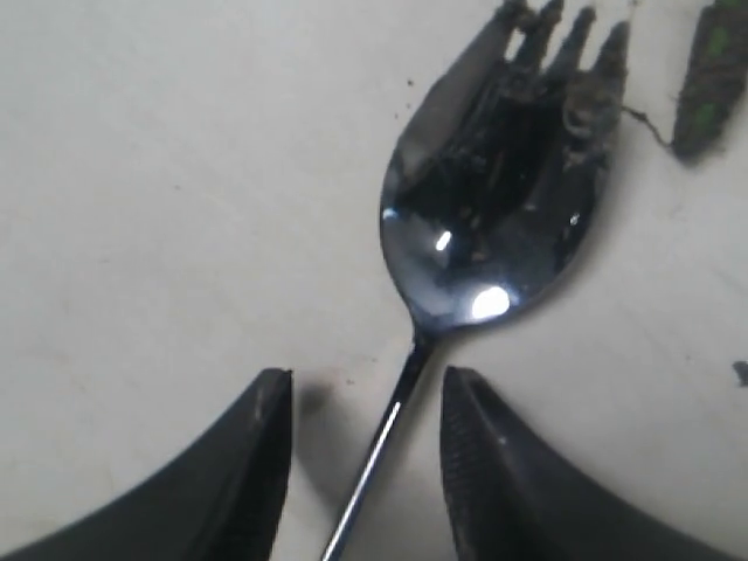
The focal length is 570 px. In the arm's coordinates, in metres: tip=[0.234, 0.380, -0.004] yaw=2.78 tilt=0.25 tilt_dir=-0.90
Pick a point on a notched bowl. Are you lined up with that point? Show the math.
Notched bowl: at (496, 221)
Going straight down, the gripper lands at: (374, 398)
Gap right in the picture ~ 0.023 m
Gap up in the picture ~ 0.041 m
Picture right, in the arm's axes = (cos(yaw), sin(yaw)) = (cos(2.78), sin(2.78)) = (-0.935, 0.354)
Picture up, in the arm's axes = (-sin(yaw), cos(yaw)) = (-0.354, -0.935)
Move = gap right * picture right + gap up * picture up = 0.023 * (-0.935, 0.354) + 0.041 * (-0.354, -0.935) = (-0.036, -0.030) m
Goal = tip + move = (0.234, 0.380) + (-0.036, -0.030) = (0.198, 0.350) m
Distance to move = sqrt((-0.036)**2 + (-0.030)**2) = 0.047 m
Lined up (within 0.02 m)? 0.047 >= 0.02, so no
